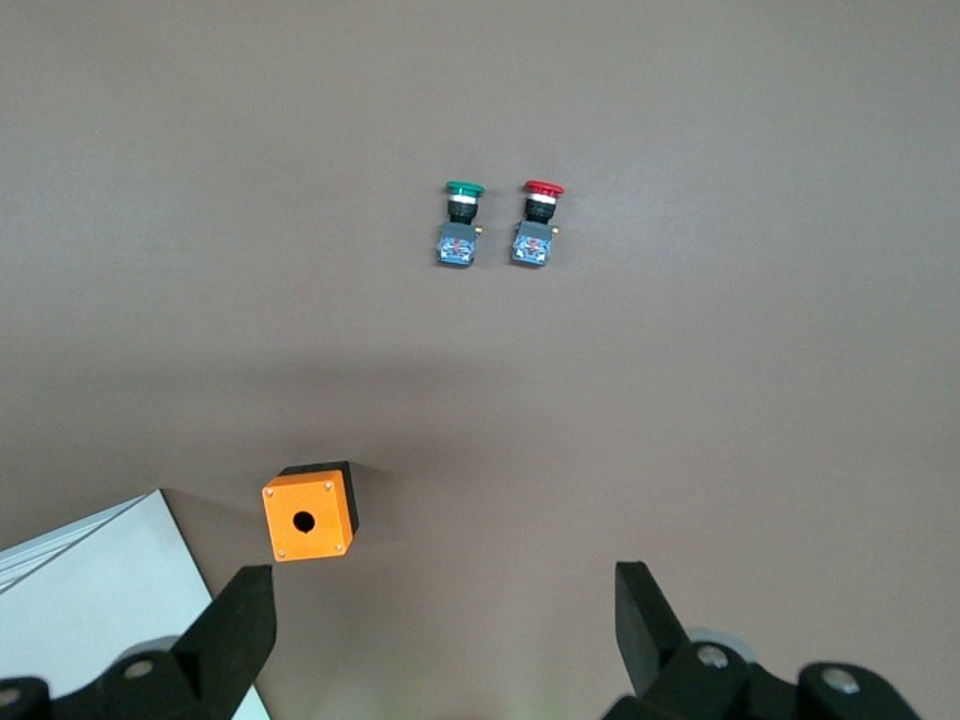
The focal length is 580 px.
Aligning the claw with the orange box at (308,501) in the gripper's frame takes 157 mm to the left and 122 mm down.
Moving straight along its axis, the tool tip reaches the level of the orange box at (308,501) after 391 mm.
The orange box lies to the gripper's left.
